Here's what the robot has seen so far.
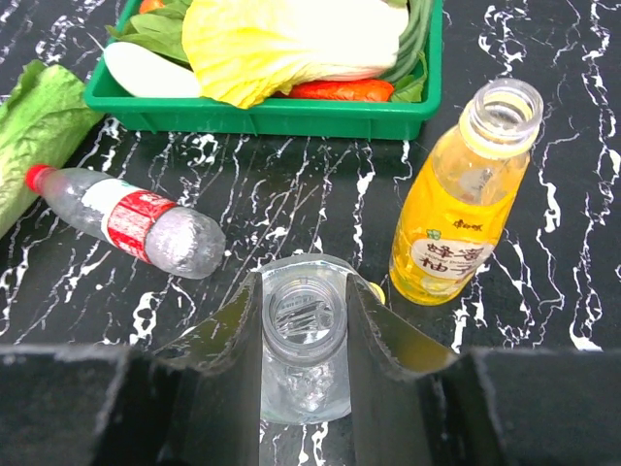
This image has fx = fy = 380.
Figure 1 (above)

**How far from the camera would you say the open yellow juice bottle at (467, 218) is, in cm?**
It's roughly 19.1 centimeters from the lens.

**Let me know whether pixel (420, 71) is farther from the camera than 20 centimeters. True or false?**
true

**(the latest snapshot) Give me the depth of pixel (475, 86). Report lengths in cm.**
42.1 centimeters from the camera.

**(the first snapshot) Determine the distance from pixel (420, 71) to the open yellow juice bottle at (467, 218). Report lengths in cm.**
Around 25.3 centimeters, point to point.

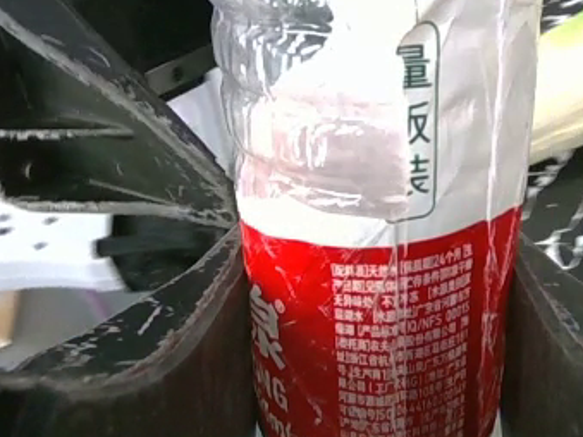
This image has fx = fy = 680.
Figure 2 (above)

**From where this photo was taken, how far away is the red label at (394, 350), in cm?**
Maybe 10.2 centimeters.

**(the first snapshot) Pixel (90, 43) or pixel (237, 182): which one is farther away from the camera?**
Pixel (90, 43), I'd say.

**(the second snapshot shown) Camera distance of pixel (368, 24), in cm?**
I'd estimate 8.4 centimeters.

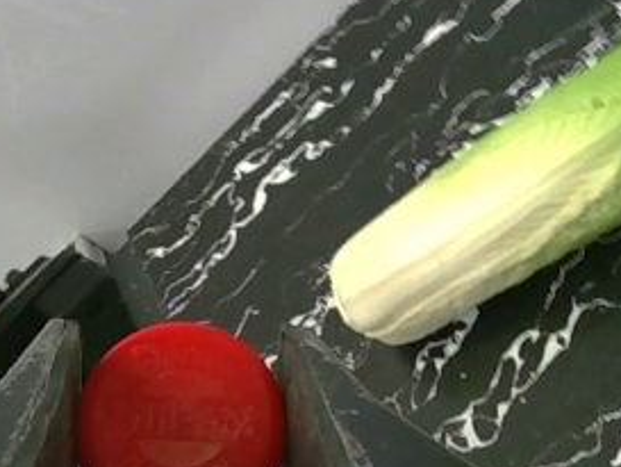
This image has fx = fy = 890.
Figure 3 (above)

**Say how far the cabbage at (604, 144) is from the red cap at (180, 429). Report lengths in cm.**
It's about 37.6 centimeters.

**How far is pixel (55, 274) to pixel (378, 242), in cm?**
About 28.4 centimeters apart.

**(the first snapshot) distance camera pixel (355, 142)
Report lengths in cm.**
Maybe 41.1 centimeters.

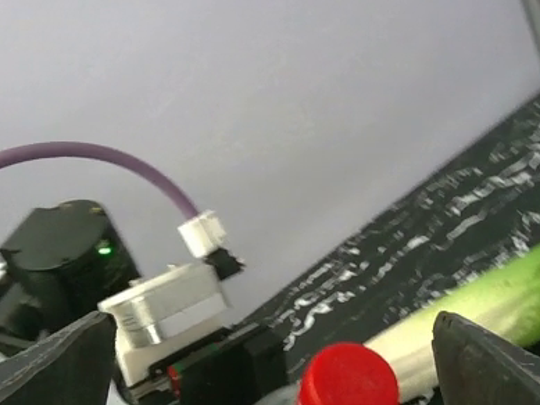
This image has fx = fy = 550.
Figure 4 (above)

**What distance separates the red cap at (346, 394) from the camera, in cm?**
Maybe 17.4 centimeters.

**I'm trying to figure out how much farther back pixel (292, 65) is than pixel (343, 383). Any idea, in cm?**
60.7 centimeters, approximately.

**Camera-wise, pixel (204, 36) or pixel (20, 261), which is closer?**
Should be pixel (20, 261).

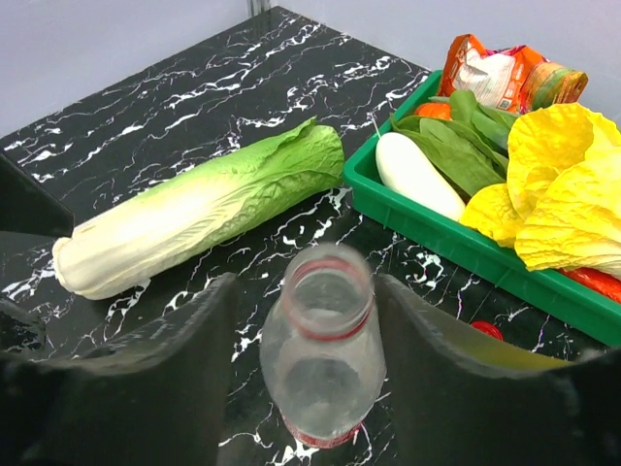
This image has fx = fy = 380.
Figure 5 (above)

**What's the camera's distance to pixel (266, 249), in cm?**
Its depth is about 40.2 centimeters.

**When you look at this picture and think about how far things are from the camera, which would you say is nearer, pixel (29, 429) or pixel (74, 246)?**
That's pixel (29, 429).

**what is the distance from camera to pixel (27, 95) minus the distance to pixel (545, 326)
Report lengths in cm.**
Roughly 16.3 centimeters.

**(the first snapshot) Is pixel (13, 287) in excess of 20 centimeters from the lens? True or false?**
true

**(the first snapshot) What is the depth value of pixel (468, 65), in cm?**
Somewhere near 43.4 centimeters.

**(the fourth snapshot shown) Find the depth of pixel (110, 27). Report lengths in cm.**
Roughly 70.5 centimeters.

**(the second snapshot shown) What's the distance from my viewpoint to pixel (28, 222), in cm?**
46.3 centimeters or so.

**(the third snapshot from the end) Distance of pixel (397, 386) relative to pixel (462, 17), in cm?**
I get 29.1 centimeters.

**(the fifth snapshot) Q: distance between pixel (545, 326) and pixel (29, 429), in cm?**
40.9 centimeters or so.

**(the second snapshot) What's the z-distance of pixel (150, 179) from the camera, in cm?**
Around 18.4 centimeters.

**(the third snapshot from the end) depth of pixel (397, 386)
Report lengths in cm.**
Its depth is about 53.9 centimeters.

